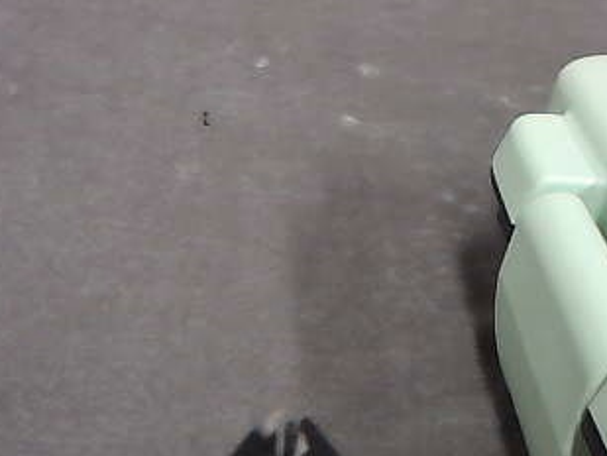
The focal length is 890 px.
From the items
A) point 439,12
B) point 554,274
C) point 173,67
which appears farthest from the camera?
point 439,12

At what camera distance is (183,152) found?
0.422 metres

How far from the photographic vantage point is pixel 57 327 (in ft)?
1.010

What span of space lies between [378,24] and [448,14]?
63 millimetres

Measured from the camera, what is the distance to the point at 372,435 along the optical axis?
0.281 meters

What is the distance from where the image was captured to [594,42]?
60.2 cm

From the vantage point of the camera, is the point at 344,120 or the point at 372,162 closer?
the point at 372,162

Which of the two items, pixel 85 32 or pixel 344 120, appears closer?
pixel 344 120

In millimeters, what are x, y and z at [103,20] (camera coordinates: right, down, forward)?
(-124, -128, 551)

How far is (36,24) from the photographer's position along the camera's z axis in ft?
1.754

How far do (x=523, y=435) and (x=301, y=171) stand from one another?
17.5cm

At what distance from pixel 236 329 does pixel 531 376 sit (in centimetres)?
10.7

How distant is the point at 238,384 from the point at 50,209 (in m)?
0.128

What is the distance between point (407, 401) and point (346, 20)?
35.7 centimetres

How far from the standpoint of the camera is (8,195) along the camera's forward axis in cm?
37.5

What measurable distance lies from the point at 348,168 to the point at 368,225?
0.050 m

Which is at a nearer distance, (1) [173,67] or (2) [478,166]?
(2) [478,166]

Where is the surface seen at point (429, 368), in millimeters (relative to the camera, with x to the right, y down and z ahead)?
(44, 49, 310)

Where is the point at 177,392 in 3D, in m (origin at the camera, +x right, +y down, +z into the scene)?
(-0.041, 0.053, 0.287)

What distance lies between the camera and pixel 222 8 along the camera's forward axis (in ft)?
1.933

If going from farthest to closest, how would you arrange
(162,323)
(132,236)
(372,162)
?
(372,162) → (132,236) → (162,323)

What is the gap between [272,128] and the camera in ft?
1.479

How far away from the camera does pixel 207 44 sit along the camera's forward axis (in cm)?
53.6
